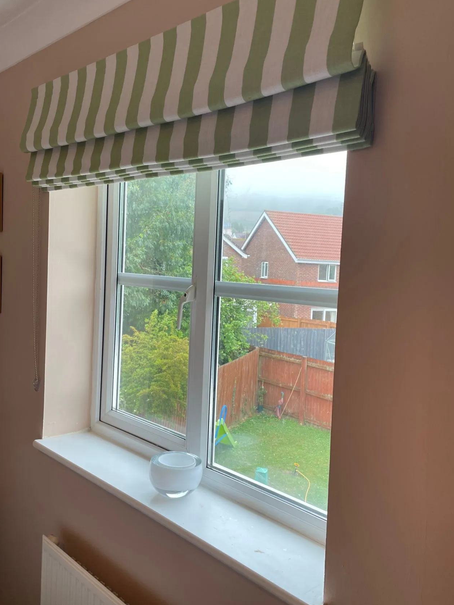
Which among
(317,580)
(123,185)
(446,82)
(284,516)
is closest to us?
(446,82)

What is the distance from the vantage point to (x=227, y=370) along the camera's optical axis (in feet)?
5.03

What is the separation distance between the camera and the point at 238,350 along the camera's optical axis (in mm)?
1498

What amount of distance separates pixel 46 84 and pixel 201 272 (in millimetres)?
864

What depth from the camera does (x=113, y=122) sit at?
144 centimetres

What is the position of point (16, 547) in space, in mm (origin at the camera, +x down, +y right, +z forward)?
(976, -838, 2107)

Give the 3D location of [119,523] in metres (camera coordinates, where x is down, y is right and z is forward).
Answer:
(0.66, -0.32, 1.59)

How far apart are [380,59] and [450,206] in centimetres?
32

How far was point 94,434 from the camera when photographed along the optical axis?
6.55 ft

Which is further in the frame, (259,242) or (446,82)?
(259,242)

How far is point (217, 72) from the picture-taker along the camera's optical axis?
1165 millimetres

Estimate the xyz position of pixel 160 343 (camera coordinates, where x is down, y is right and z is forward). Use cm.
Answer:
(14, -22, 175)

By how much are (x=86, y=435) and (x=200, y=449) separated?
595 millimetres

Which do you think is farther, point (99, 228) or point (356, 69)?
point (99, 228)

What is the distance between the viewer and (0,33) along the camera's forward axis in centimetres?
208

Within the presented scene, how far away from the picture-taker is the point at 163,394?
5.75ft

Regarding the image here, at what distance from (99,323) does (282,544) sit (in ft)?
3.55

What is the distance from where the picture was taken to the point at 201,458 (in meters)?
1.60

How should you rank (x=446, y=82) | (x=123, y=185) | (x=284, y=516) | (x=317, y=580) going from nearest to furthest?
1. (x=446, y=82)
2. (x=317, y=580)
3. (x=284, y=516)
4. (x=123, y=185)

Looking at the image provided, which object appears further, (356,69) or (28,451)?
(28,451)

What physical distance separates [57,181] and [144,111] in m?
0.57

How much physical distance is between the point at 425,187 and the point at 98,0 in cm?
128

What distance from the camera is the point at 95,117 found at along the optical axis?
4.95 feet
